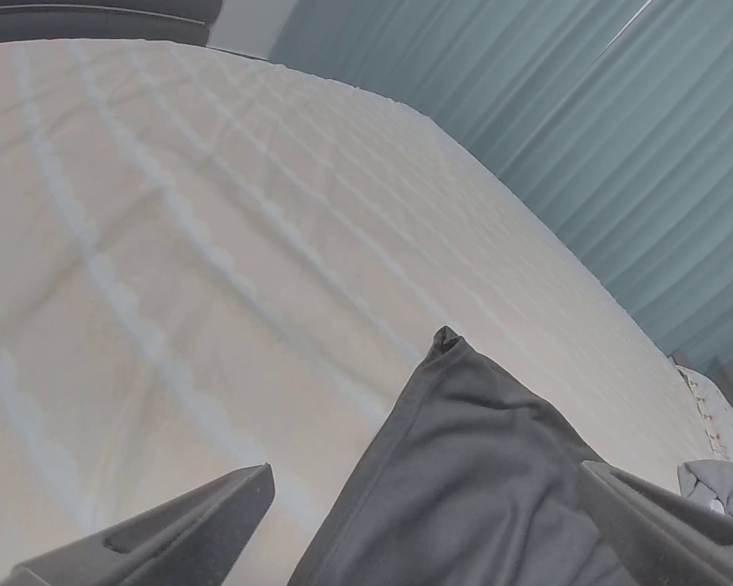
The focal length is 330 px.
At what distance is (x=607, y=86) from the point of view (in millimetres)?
1039

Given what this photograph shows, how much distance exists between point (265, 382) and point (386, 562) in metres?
0.12

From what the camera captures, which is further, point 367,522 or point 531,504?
point 531,504

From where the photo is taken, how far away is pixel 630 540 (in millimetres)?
49

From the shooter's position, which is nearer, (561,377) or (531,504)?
(531,504)

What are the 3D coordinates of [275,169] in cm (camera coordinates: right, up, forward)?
(-9.9, 13.1, 34.2)

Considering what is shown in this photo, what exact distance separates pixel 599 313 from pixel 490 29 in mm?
1384

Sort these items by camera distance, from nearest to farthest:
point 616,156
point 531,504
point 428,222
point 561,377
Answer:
point 531,504
point 561,377
point 428,222
point 616,156

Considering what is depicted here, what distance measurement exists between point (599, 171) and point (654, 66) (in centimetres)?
54.9

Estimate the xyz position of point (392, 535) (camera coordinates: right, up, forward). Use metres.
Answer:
(0.010, -0.130, 0.151)

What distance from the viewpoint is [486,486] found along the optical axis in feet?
0.65

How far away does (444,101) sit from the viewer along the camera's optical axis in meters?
1.46

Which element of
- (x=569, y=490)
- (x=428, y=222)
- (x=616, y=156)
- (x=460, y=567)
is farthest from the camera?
(x=616, y=156)

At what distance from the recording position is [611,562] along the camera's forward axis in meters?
0.18

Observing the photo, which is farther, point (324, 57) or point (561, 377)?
point (324, 57)

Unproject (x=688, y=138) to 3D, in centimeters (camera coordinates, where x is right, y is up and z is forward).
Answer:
(132.2, 69.3, 90.8)

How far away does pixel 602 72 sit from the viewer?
1.03 m

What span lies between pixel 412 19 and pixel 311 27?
668 mm

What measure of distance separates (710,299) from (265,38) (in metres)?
2.91

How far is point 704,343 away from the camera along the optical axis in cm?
112.7

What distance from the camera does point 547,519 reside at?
19.7 cm

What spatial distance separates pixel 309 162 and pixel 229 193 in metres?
0.15

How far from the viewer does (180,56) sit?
407 mm
